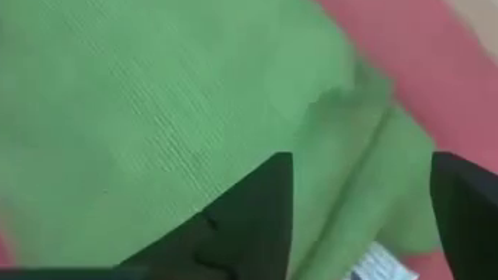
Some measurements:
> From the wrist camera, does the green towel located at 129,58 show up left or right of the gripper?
left
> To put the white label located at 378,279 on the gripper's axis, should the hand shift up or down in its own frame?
down
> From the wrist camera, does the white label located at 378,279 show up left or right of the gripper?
right
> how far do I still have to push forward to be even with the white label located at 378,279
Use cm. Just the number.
4.2
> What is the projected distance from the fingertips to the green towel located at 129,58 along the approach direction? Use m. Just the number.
0.084
